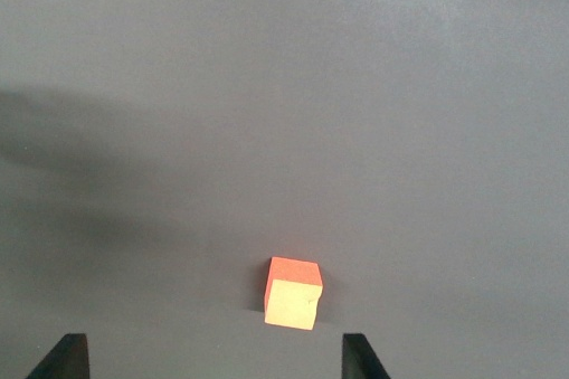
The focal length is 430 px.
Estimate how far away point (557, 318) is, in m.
0.575
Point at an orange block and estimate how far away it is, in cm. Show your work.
Location: (293, 292)
Edge pixels: (288, 325), (298, 260)
Apparent size = √((298 - 288)² + (325 - 260)²) = 66 px
Real size ≈ 8.3 cm
Distance = focal length × real size / apparent size = 430 × 8.3 / 66 = 54.1 cm
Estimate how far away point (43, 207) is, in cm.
56.6
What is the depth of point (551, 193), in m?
0.526
